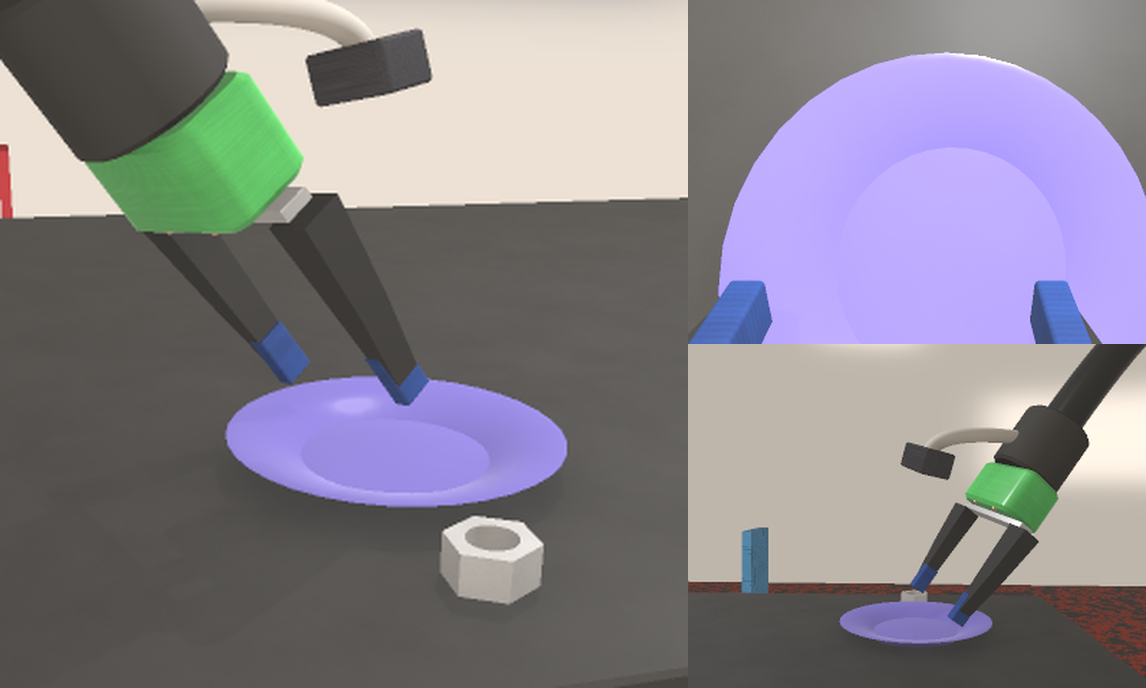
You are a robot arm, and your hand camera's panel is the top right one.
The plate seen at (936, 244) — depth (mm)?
154
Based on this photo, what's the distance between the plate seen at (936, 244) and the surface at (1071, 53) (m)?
0.101
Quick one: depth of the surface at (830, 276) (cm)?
14.7
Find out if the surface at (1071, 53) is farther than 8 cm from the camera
Yes.
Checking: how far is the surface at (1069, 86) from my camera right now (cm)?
17.4
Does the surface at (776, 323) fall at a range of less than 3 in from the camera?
No.
